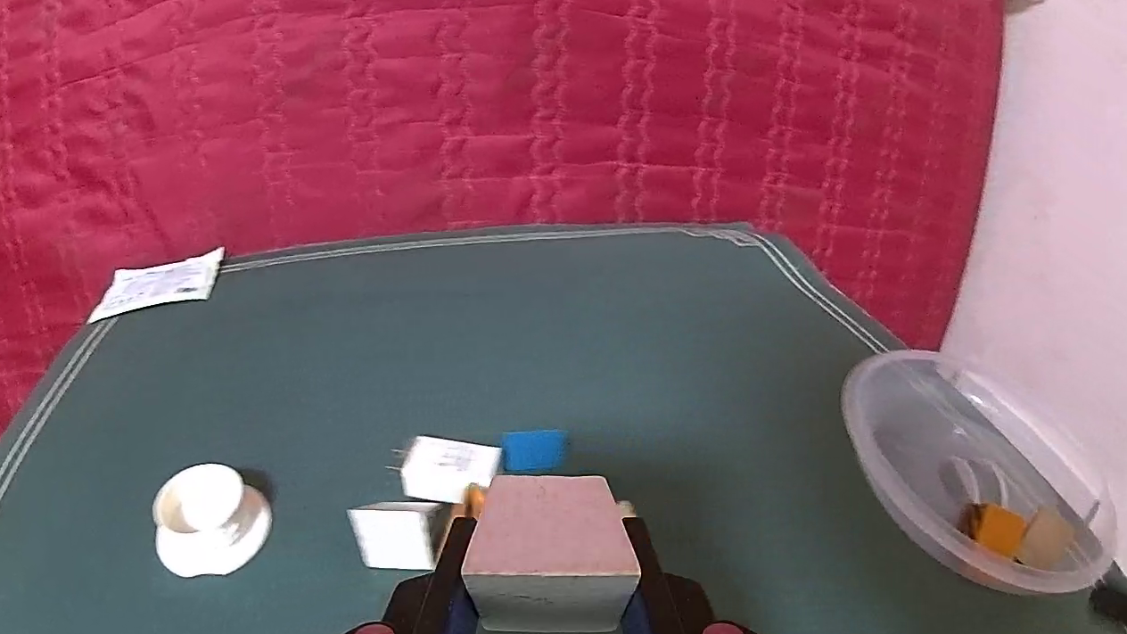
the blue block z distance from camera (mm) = 280
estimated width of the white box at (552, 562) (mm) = 30
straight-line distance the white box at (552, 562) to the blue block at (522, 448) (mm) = 190
